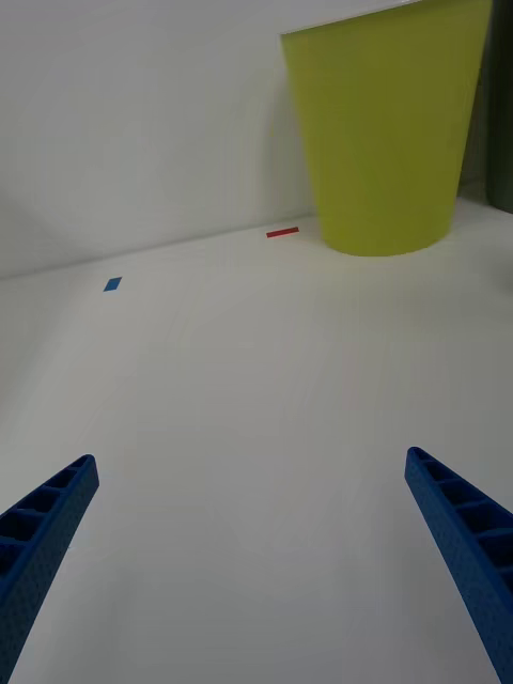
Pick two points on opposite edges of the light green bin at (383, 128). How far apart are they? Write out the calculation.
Actual size ≈ 23.3 cm
Edge pixels: (383, 8), (427, 246)
Size in the image = sqrt((427 - 383)^2 + (246 - 8)^2) = 242 px
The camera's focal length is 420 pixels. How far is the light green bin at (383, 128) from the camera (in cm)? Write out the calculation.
Distance = focal length * actual size / size in the image = 420 * 23.3 / 242 = 40.4 cm
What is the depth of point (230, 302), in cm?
46.6
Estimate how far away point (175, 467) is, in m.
0.29
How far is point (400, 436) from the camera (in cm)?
27.4
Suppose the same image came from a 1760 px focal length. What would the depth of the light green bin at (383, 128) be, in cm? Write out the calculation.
Distance = focal length * actual size / size in the image = 1760 * 23.3 / 242 = 169.5 cm
